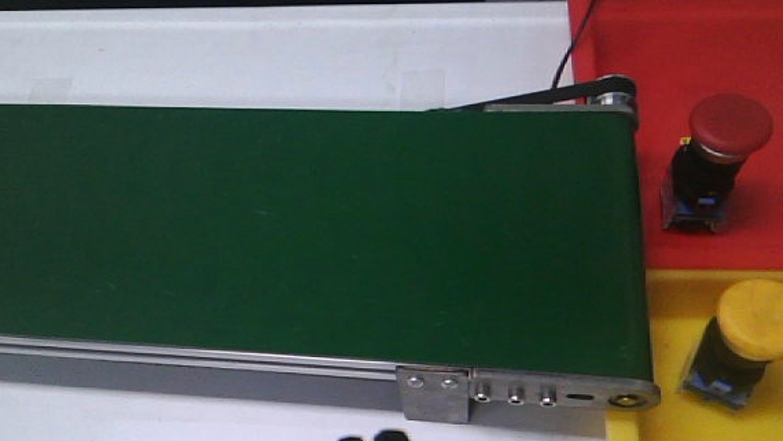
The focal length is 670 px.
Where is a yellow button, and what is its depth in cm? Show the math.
Position in the image: (763, 315)
Edges: (763, 280), (763, 360)
Size in the image = 360 - 280 = 80 px
Real size ≈ 3.6 cm
Distance = focal length × real size / size in the image = 670 × 3.6 / 80 = 30.1 cm
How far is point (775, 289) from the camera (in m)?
0.30
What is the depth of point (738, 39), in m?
0.46
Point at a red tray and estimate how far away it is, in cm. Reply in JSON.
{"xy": [693, 44], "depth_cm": 46.5}
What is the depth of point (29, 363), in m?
0.41
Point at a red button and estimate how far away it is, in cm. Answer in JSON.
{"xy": [732, 125], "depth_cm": 33.5}
